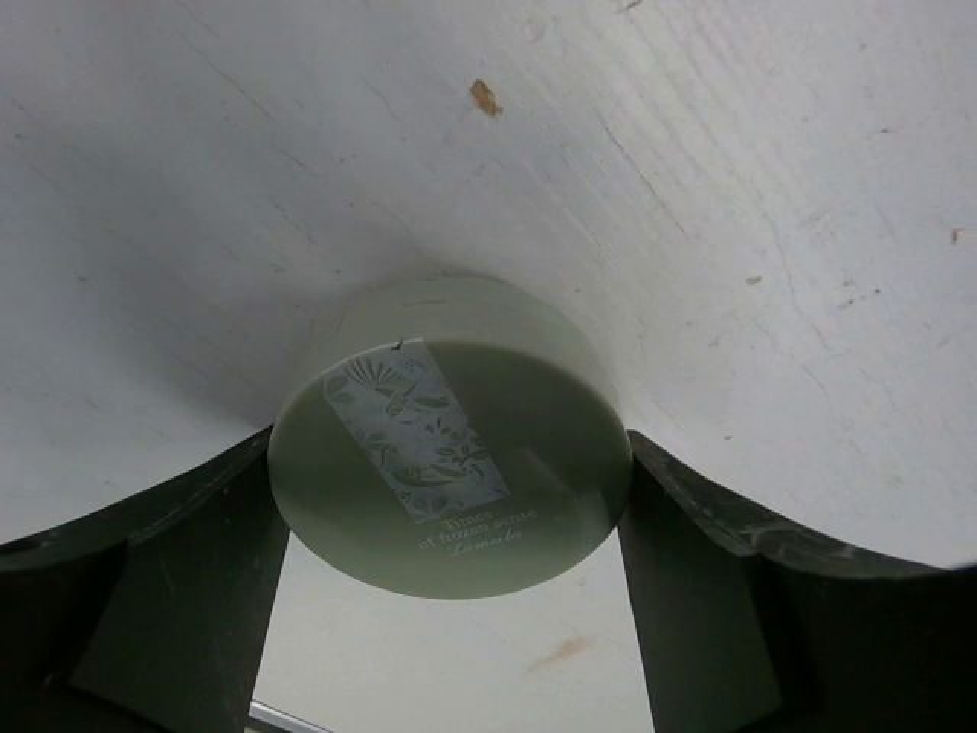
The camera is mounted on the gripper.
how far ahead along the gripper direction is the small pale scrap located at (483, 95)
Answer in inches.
1.0 in from the fingertips.
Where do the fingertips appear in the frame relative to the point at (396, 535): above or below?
In the frame, the fingertips are above the point at (396, 535).
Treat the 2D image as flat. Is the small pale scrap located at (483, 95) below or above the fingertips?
In the 2D image, the small pale scrap located at (483, 95) is above the fingertips.
